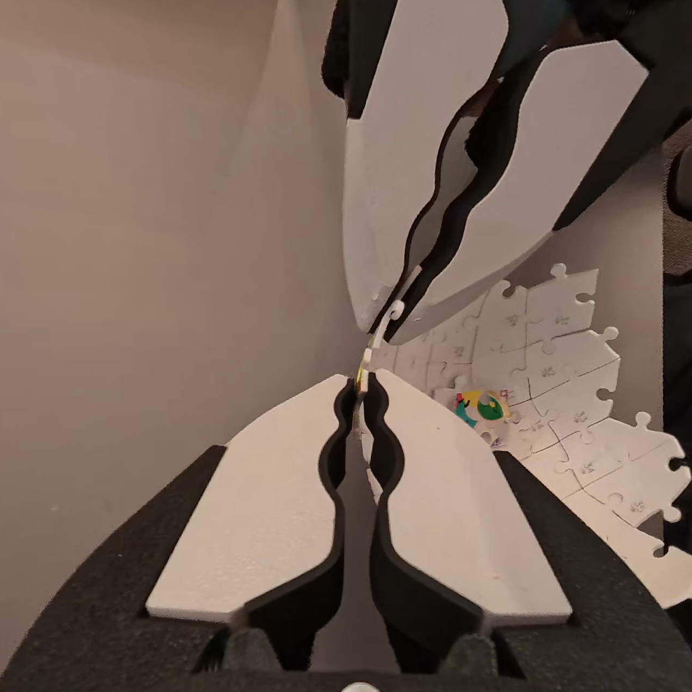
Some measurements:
| sensor-to-spot at [312, 181] distance | 226 mm |
| measured depth of the spot at [440, 201] | 235 mm |
| farther-by the spot at [74, 255] vs the spot at [180, 545] | 131 mm |
| the spot at [147, 172] observed depth | 215 mm |
| sensor-to-spot at [681, 246] distance | 1136 mm |
| measured depth of the spot at [634, 9] | 116 mm |
| estimated 3D distance, the spot at [180, 545] to the spot at [681, 246] | 1426 mm |
